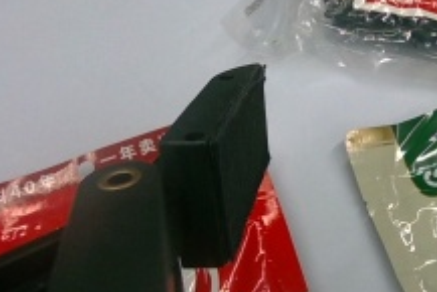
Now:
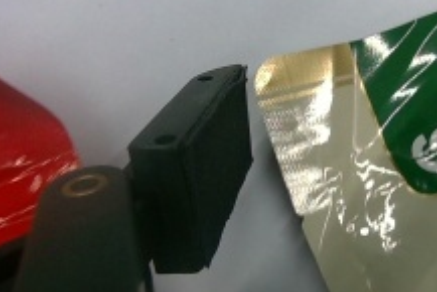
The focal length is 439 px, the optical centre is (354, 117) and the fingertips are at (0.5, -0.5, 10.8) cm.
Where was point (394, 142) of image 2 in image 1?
[414, 173]
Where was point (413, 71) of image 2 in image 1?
[426, 138]
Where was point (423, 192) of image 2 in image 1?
[430, 195]
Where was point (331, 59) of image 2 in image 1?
[381, 131]
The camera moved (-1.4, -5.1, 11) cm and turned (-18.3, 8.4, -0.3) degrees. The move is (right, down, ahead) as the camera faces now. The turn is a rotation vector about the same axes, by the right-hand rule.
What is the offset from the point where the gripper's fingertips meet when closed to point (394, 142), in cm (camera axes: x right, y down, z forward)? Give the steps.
Same point in image 1: (414, 173)
Lens distortion: small
Corrected for the turn = (414, 173) rotated by (18.3, -8.4, 0.3) degrees = (349, 31)
Parallax in y = 31 - 142 = -111 px
Pixels from centre = 31 - 117 = -86 px
Depth = (focal length * move down - pixels from centre * move ahead) / parallax = (439 * (-5.1) - (-86) * 11) / (-111) = (-2238.9 - (-946)) / (-111) = -1292.9 / (-111) = 11.6 cm
Right of the camera = (x - centre x) * depth / focal length = (394 - 354) * 11.6 / 439 = 1.1 cm
Down from the camera = (y - centre y) * depth / focal length = (142 - 117) * 11.6 / 439 = 0.7 cm
Offset = (right, down, depth) - fingertips = (1.1, 0.7, 11.6) - (0.5, -0.5, 10.8) = (0.6, 1.2, 0.8) cm
Between the fingers? maybe
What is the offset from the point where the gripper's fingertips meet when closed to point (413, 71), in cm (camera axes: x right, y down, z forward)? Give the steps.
Same point in image 1: (426, 138)
Lens distortion: small
Corrected for the turn = (426, 138) rotated by (18.3, -8.4, 0.3) degrees = (362, -5)
Parallax in y = -5 - 71 = -76 px
Pixels from centre = -5 - 117 = -122 px
Depth = (focal length * move down - pixels from centre * move ahead) / parallax = (439 * (-5.1) - (-122) * 11) / (-76) = (-2238.9 - (-1342)) / (-76) = -896.9 / (-76) = 11.8 cm
Right of the camera = (x - centre x) * depth / focal length = (413 - 354) * 11.8 / 439 = 1.6 cm
Down from the camera = (y - centre y) * depth / focal length = (71 - 117) * 11.8 / 439 = -1.2 cm
Offset = (right, down, depth) - fingertips = (1.6, -1.2, 11.8) - (0.5, -0.5, 10.8) = (1.1, -0.7, 1.0) cm
Between the fingers? maybe
